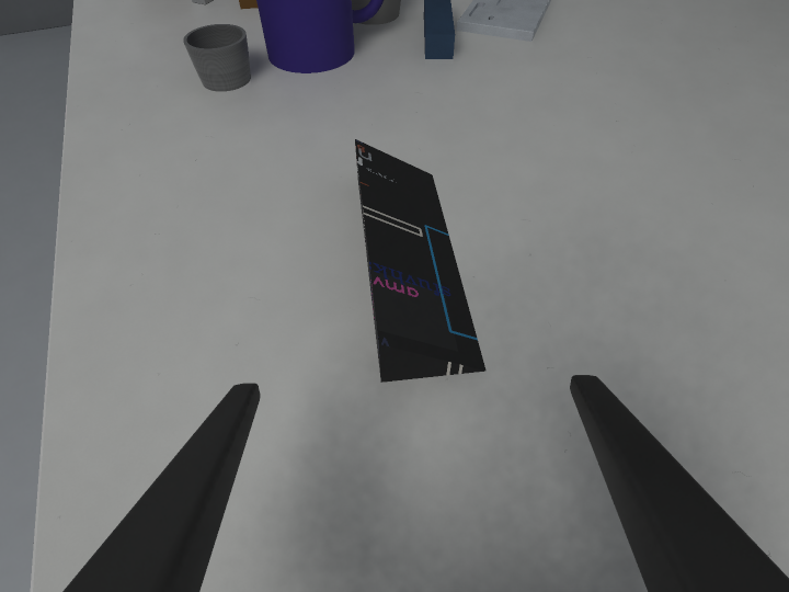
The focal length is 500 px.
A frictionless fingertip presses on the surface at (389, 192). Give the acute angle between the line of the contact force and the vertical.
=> roughly 32 deg
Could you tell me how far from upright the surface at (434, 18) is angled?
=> roughly 90 deg
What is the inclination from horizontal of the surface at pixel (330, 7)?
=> roughly 90 deg
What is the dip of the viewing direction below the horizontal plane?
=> roughly 50 deg
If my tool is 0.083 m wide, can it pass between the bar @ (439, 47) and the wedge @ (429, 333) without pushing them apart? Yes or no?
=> yes
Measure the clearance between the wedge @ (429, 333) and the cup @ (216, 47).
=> roughly 0.154 m
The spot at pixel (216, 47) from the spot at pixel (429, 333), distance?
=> roughly 0.328 m
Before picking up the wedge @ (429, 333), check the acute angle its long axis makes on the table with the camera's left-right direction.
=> roughly 83 deg
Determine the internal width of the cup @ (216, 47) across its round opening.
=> roughly 0.042 m
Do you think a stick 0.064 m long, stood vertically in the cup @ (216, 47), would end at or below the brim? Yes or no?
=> no
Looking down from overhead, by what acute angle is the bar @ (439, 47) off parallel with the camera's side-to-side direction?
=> roughly 89 deg
